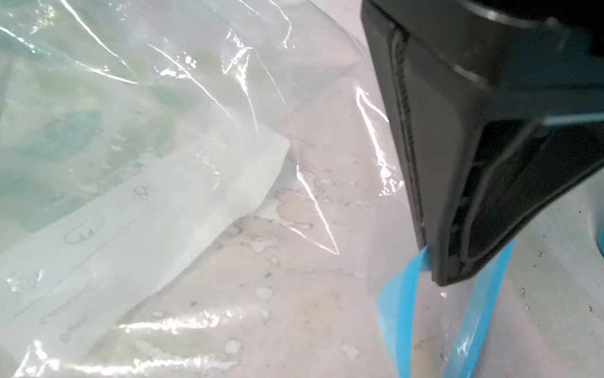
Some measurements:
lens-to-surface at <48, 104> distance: 249 mm.
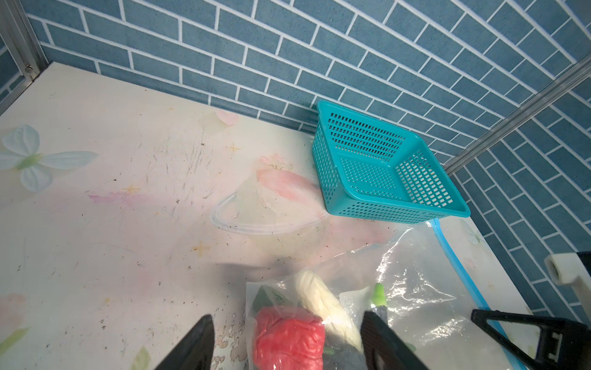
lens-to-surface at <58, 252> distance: 249 mm.
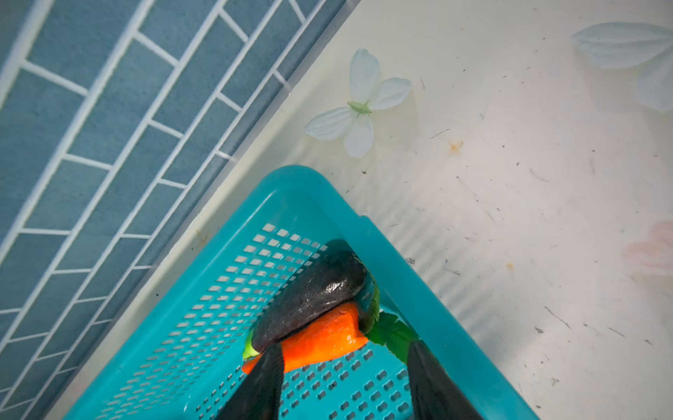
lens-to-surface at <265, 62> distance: 282 mm.
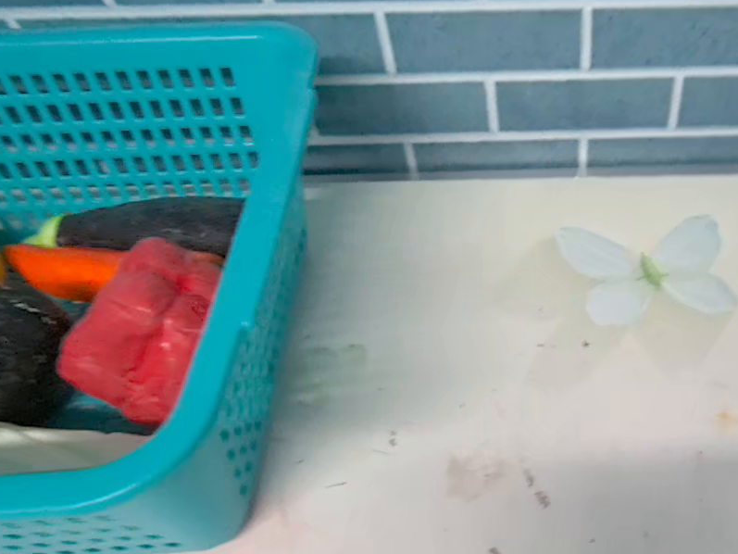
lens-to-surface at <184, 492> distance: 248 mm.
